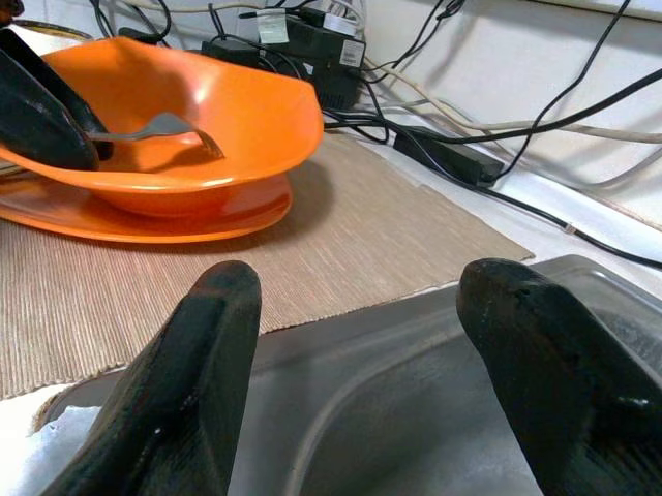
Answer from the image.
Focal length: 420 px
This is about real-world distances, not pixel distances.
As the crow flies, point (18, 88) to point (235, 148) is 0.14 metres.
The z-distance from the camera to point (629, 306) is 0.33 metres.
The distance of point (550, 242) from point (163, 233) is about 0.36 metres.
